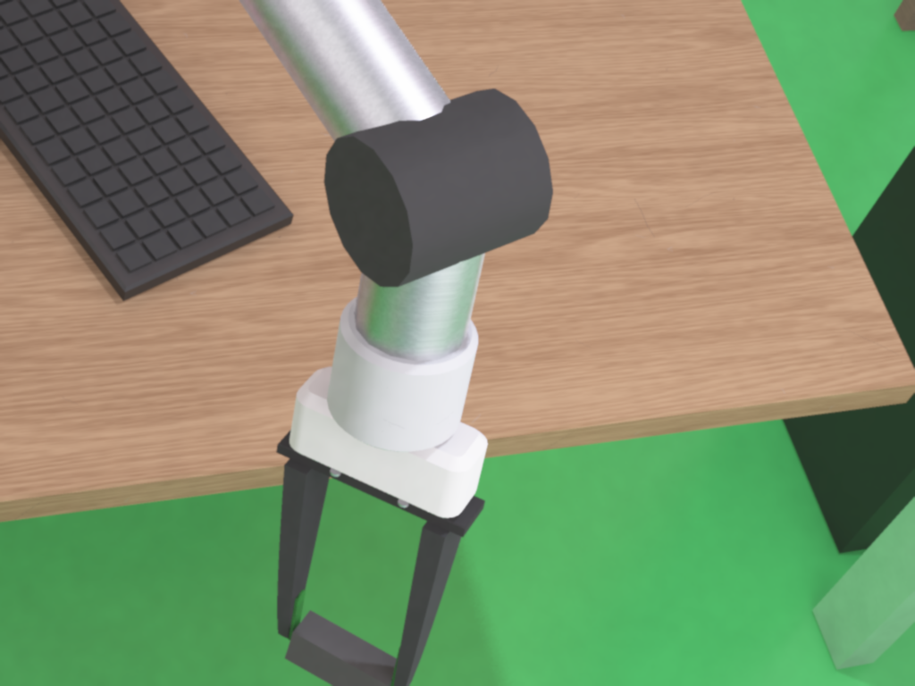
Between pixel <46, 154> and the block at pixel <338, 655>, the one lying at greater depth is pixel <46, 154>.
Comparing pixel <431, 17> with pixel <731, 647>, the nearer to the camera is pixel <431, 17>.
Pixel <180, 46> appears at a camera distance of one hundred thirty centimetres.
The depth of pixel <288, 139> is one hundred twenty-eight centimetres.
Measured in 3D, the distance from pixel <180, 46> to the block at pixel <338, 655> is fifty-five centimetres.
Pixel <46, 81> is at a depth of one hundred twenty-three centimetres.
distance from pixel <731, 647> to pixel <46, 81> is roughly one hundred seventeen centimetres
